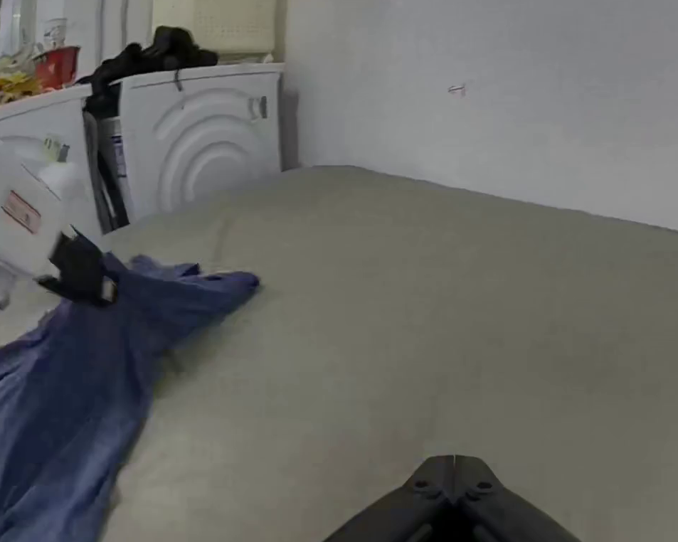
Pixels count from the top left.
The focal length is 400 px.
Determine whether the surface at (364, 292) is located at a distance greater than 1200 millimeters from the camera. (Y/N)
N
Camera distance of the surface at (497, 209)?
Around 837 millimeters
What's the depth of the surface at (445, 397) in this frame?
Around 333 millimeters
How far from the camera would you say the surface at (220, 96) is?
Around 1117 millimeters
